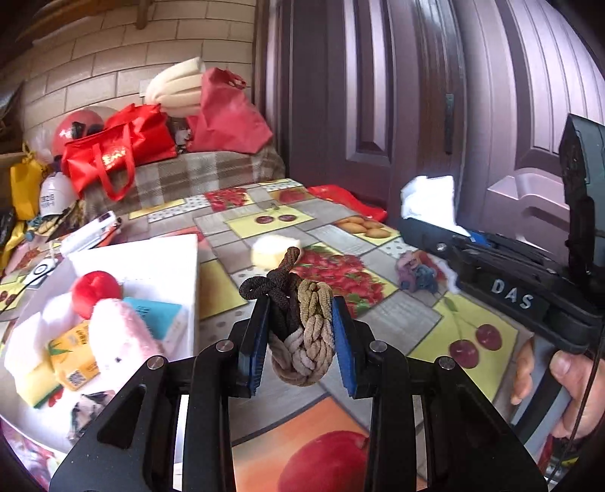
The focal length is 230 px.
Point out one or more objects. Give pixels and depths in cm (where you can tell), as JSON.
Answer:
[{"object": "braided rope knot", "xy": [303, 333]}, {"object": "red ball", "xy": [95, 290]}, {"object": "pink plush", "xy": [117, 344], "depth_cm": 11.8}, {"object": "small purple-blue scrunchie", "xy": [416, 271], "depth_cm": 26.0}, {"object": "white box", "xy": [159, 257], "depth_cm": 29.9}, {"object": "yellow sponge", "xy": [270, 250], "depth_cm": 31.0}]

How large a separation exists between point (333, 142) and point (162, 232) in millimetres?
735

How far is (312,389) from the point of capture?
6.16 inches

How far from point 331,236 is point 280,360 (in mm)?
313

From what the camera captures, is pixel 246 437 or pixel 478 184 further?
pixel 478 184

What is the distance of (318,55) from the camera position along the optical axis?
28.07 inches

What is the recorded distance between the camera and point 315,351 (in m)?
0.098

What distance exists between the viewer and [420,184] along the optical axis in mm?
138

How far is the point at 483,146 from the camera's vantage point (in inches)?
15.95

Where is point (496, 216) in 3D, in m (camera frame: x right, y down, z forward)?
(0.514, -0.081, 0.440)

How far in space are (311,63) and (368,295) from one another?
0.915 metres

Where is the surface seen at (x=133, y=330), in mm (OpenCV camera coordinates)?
(-120, 60, 130)

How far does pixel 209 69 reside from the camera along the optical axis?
57.1cm

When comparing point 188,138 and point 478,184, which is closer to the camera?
point 478,184

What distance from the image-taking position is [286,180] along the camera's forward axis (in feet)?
2.299

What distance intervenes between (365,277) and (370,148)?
619mm

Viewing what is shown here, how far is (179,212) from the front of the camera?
0.503 meters

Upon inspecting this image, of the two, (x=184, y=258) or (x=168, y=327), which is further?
(x=184, y=258)
